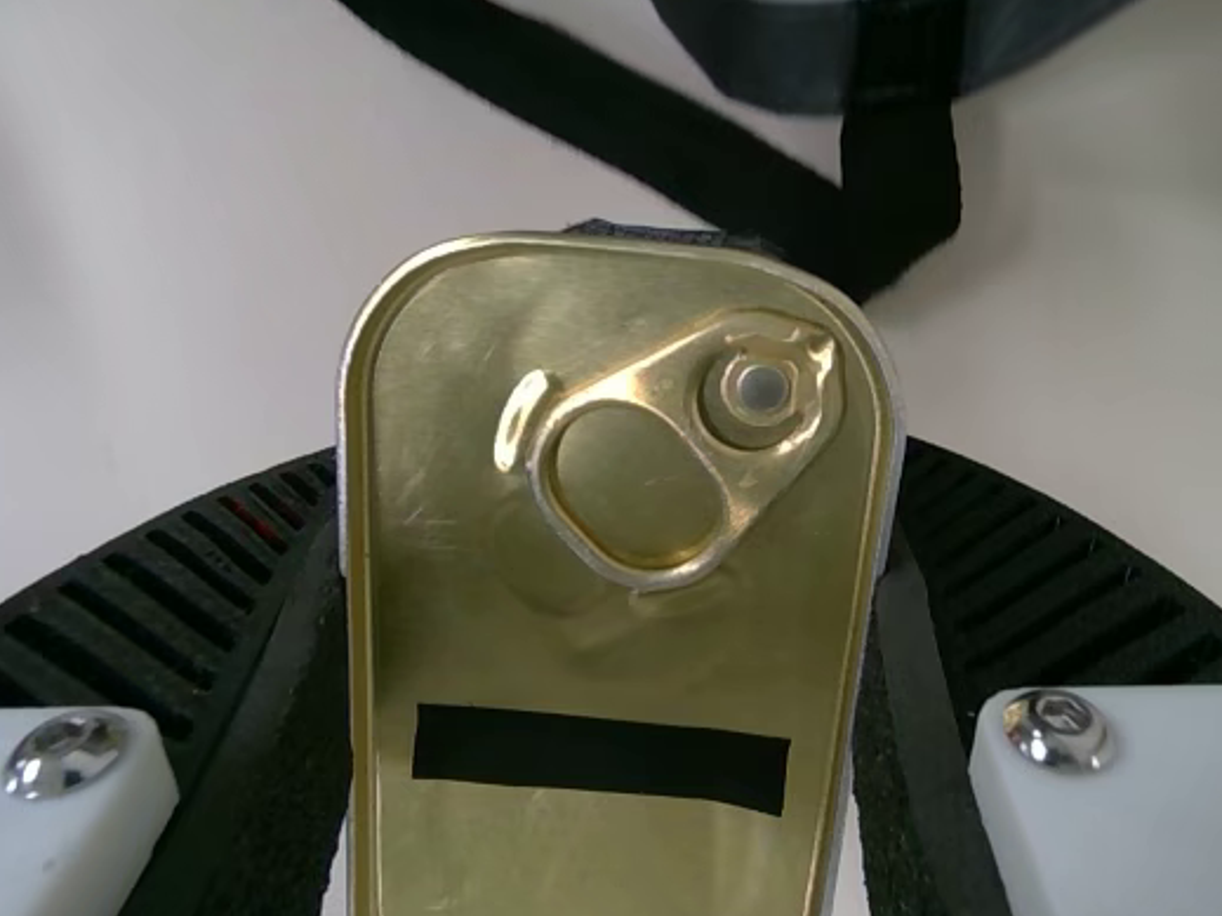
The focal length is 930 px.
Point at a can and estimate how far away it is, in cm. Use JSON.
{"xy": [622, 450], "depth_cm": 9.0}
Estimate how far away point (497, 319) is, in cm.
8.8
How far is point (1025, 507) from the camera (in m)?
0.096
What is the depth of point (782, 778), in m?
0.095
